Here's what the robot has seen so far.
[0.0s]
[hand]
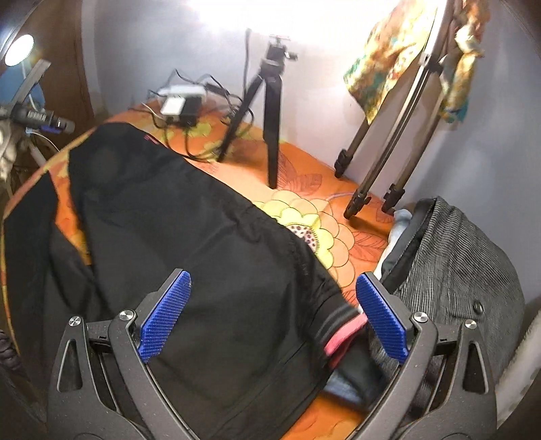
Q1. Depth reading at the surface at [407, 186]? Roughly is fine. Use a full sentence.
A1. The z-distance from the camera to the surface at [407, 186] is 12 inches.

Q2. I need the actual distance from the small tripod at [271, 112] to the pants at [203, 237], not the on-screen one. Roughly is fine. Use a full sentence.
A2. The direct distance between the small tripod at [271, 112] and the pants at [203, 237] works out to 7 inches.

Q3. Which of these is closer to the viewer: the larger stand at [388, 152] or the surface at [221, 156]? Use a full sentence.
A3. Comparing the larger stand at [388, 152] with the surface at [221, 156], the nearer to the camera is the larger stand at [388, 152].

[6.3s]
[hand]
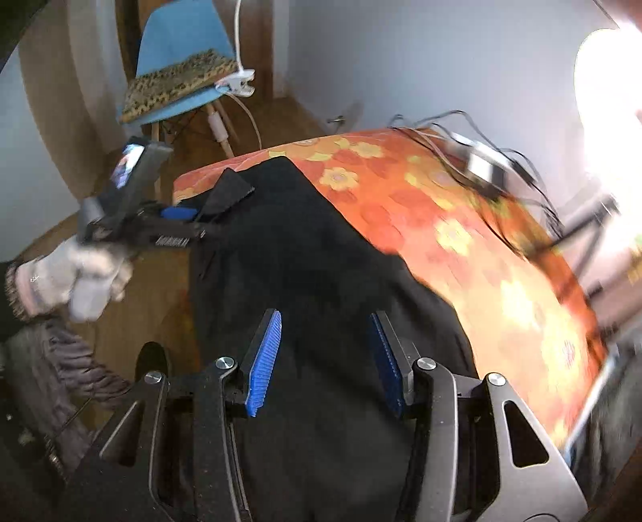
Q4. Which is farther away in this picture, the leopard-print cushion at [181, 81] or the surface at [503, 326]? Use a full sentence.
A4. Depth comparison of the leopard-print cushion at [181, 81] and the surface at [503, 326]: the farther is the leopard-print cushion at [181, 81].

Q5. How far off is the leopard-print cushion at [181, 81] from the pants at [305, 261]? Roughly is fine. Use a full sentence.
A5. Measured point to point, the pants at [305, 261] and the leopard-print cushion at [181, 81] are 27 inches apart.

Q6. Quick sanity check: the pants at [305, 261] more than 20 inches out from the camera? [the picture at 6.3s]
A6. no

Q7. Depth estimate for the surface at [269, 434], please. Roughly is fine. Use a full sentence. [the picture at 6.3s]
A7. The range from the camera to the surface at [269, 434] is 7 inches.

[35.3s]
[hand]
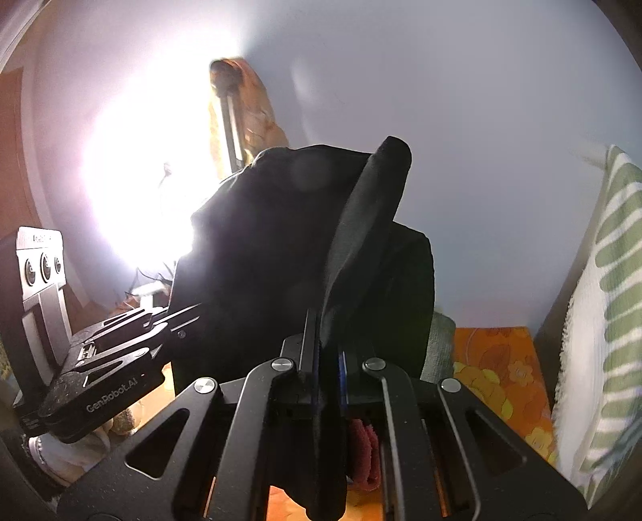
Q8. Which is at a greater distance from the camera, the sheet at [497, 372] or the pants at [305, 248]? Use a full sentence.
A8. Between the sheet at [497, 372] and the pants at [305, 248], the object deeper in the scene is the sheet.

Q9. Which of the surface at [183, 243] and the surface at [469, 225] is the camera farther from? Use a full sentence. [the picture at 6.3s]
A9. Out of the surface at [183, 243] and the surface at [469, 225], the one further from the camera is the surface at [469, 225].

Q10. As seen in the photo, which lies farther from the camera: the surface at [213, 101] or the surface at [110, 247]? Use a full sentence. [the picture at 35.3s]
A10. In terms of distance to the camera, between the surface at [213, 101] and the surface at [110, 247] the larger belongs to the surface at [110, 247].

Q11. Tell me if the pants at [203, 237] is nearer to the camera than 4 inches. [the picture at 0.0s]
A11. no

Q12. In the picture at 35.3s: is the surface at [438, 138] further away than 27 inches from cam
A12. no

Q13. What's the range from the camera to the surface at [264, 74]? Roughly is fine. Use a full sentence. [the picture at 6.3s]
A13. The camera's distance to the surface at [264, 74] comes out to 52 inches.

